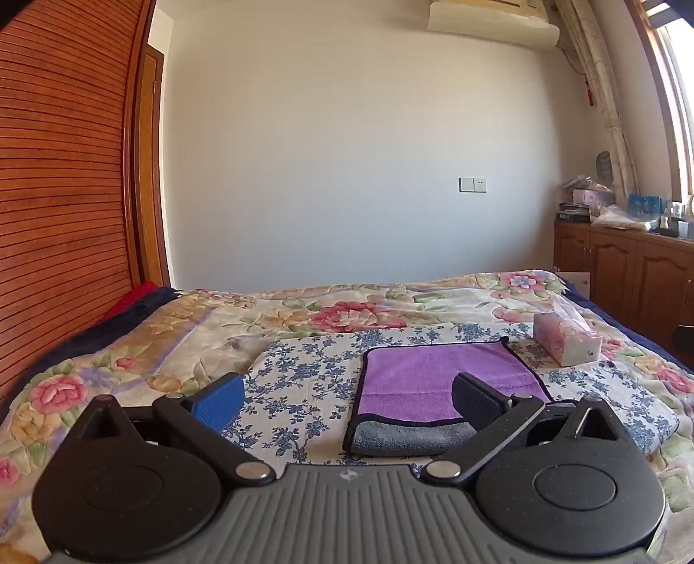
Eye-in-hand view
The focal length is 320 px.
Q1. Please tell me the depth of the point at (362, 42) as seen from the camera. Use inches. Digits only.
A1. 56.7

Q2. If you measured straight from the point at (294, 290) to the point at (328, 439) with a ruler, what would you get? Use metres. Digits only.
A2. 0.808

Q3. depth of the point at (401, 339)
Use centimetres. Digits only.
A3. 65.7

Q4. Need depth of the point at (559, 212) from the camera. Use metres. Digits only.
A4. 1.619

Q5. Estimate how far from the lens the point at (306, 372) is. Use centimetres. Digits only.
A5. 53.8

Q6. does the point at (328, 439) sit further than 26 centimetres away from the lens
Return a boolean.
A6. true

